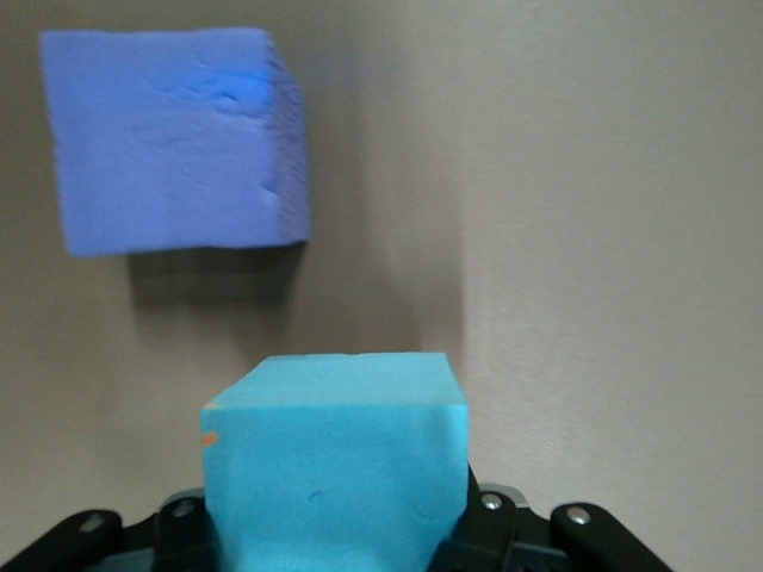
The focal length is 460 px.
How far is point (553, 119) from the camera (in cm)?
17.6
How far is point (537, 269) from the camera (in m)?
0.183
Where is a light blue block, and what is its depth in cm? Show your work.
Position in the image: (337, 459)
Endpoints: (204, 462), (467, 462)
Size in the image = 467 - 204 = 263 px
Actual size ~ 5.6 cm
Depth = focal length * actual size / size in the image = 460 * 5.6 / 263 = 9.8 cm
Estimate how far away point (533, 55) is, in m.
0.174
